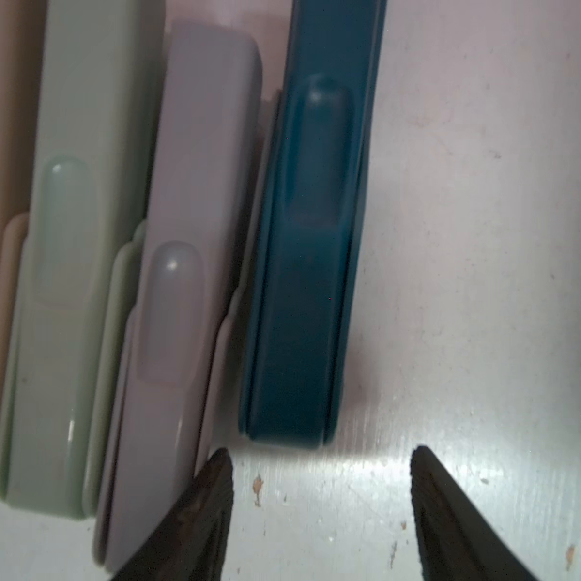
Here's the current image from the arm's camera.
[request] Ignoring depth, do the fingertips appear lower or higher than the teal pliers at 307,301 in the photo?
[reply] lower
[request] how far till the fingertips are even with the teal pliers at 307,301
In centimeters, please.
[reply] 0.8 centimeters
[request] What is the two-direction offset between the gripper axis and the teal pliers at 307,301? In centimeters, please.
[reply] left: 0.2 centimeters and up: 4.8 centimeters
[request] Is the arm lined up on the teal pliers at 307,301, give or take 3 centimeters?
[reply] nope
